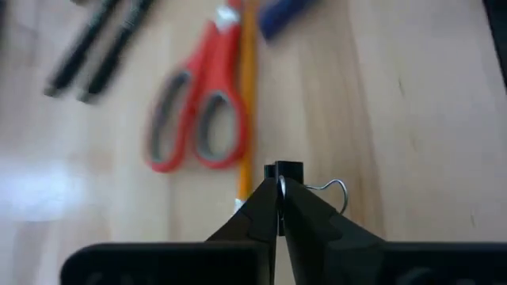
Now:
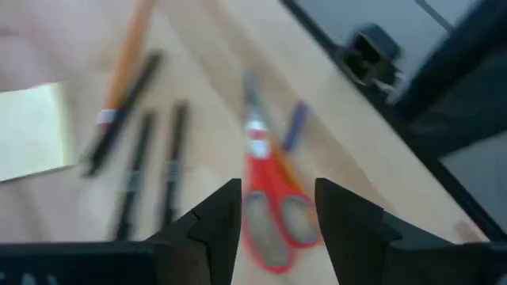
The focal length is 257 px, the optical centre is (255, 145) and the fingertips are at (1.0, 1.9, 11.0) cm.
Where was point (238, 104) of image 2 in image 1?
out of view
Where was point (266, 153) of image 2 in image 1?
[229, 24]
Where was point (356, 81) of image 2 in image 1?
out of view
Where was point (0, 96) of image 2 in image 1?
out of view
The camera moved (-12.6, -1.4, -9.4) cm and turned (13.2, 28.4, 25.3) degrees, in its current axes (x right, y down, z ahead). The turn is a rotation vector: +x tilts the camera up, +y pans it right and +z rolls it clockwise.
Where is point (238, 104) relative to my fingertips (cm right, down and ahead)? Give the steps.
In image 1: out of view, so can't triangulate
Depth ≈ 26.2 cm
Right of the camera = (x − centre x) × depth / focal length = (238 − 255) × 26.2 / 257 = -1.7 cm
Down from the camera = (y − centre y) × depth / focal length = (104 − 145) × 26.2 / 257 = -4.2 cm
Offset = (right, down, depth) − fingertips = (-1.7, -4.2, 26.2) − (1.0, 1.9, 11.0) = (-2.7, -6.1, 15.2) cm
Is that point where the fingertips would close? no
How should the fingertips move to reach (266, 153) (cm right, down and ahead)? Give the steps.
In image 1: (229, 24)
Lens distortion: small
Without the rotation = (229, 24) rotated by (-13.2, -28.4, -25.3) degrees = (44, 126)
Disparity in x = 44 − 266 = -222 px
Pixels from centre = 44 − 255 = -211 px
Depth = (focal length × move right − pixels from centre × move ahead) / disparity = (257 × (-12.6) − (-211) × (-9.4)) / (-222) = (-3238.2 − 1983.4) / (-222) = -5221.6 / (-222) = 23.5 cm
Right of the camera = (x − centre x) × depth / focal length = (266 − 255) × 23.5 / 257 = 1.0 cm
Down from the camera = (y − centre y) × depth / focal length = (153 − 145) × 23.5 / 257 = 0.7 cm
Offset = (right, down, depth) − fingertips = (1.0, 0.7, 23.5) − (1.0, 1.9, 11.0) = (0.0, -1.2, 12.5) cm
Is that point where the fingertips would close? no
